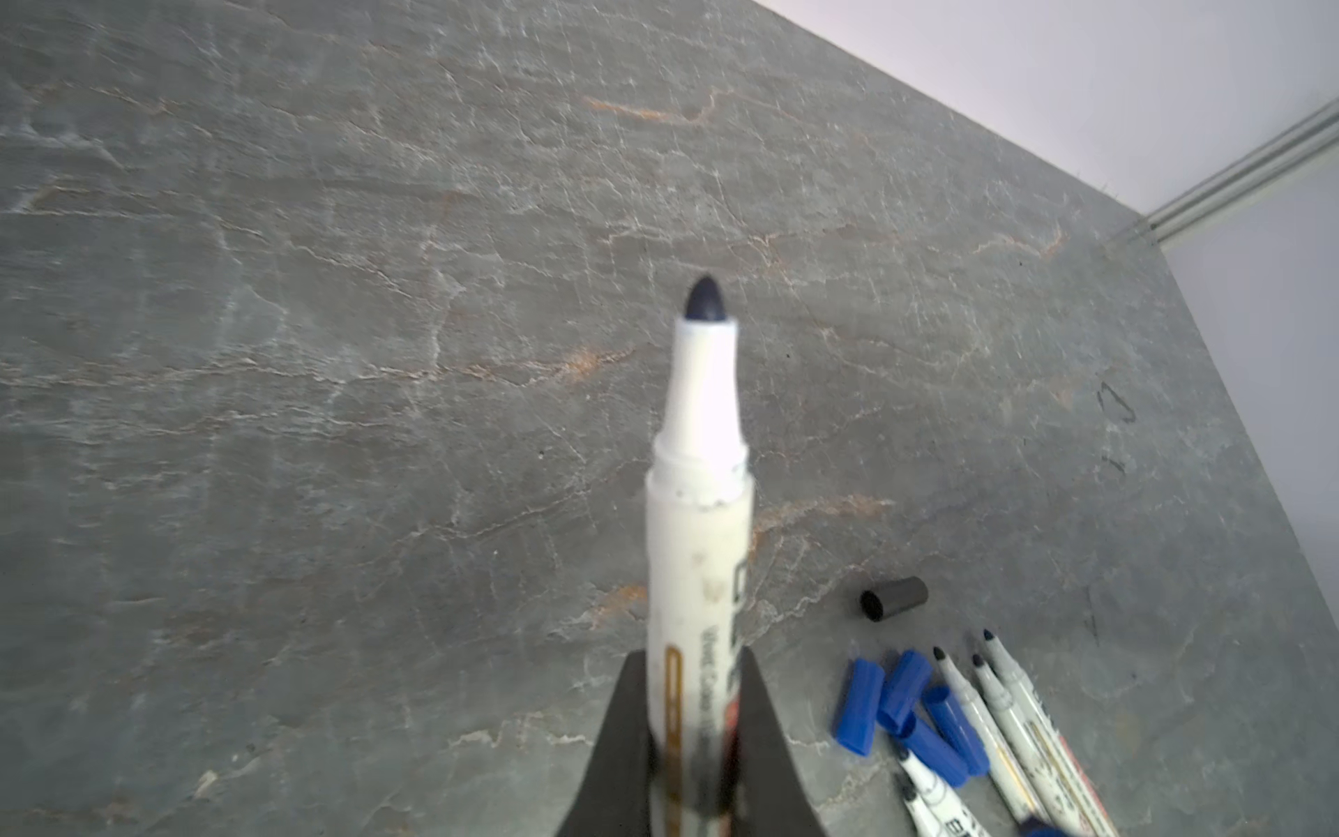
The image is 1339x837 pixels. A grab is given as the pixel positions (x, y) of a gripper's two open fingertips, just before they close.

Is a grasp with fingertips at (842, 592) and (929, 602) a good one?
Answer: Yes

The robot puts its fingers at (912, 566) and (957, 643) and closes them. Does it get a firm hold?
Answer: No

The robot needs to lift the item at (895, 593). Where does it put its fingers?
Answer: [[837, 612], [935, 591]]

